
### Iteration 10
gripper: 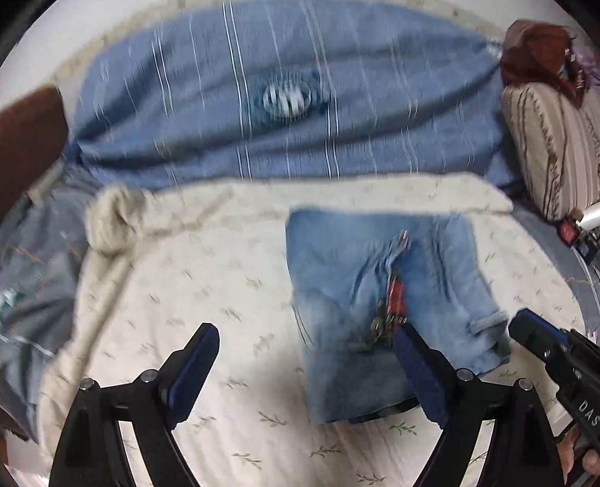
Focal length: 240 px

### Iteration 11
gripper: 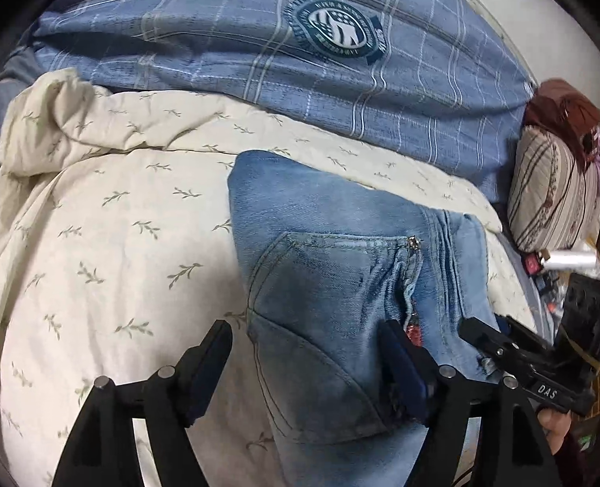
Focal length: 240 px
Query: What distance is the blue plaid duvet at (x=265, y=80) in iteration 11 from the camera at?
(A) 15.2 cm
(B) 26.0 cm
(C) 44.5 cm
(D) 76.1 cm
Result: (B)
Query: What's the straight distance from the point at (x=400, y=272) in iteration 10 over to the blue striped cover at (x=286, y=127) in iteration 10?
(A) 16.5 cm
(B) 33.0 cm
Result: (B)

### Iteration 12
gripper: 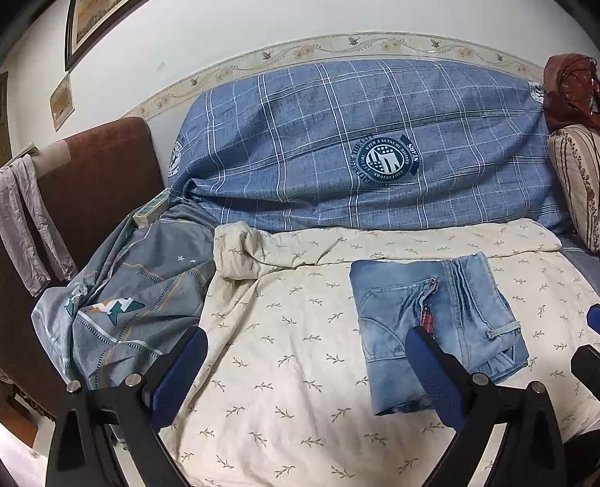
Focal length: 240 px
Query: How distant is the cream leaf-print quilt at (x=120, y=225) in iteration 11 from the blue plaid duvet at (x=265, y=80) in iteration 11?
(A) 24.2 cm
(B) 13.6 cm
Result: (A)
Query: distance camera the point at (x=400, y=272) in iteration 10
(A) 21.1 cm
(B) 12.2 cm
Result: (A)
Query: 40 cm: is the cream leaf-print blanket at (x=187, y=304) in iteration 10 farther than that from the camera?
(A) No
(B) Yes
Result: (A)
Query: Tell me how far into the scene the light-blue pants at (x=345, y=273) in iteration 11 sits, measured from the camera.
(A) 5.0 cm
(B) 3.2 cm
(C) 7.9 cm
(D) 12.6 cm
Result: (D)
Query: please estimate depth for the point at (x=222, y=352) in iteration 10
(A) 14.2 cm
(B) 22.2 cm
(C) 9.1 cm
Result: (B)
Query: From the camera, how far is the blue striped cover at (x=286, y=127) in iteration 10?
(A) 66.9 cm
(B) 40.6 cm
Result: (B)
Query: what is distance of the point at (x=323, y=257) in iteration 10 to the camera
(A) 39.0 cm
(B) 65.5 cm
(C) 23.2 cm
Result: (C)
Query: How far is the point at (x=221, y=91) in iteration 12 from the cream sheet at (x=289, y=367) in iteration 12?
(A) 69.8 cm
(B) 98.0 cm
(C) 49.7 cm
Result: (A)
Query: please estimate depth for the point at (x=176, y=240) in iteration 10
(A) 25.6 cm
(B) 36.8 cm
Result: (B)
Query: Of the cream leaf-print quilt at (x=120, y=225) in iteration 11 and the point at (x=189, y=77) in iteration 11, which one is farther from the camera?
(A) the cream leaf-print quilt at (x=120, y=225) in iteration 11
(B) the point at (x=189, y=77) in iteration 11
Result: (B)
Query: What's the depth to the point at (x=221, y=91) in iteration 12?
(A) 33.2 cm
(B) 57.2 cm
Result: (B)
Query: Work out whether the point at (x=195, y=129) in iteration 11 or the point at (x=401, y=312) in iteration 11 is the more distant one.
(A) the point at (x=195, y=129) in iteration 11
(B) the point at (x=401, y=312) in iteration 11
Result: (A)
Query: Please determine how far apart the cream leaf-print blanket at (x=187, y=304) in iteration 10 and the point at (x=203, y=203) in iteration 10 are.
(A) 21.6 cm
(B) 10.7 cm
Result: (A)
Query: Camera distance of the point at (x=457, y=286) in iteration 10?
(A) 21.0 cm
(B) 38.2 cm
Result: (A)
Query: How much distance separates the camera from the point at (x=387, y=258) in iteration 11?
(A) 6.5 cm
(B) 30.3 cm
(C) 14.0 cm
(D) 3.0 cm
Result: (C)
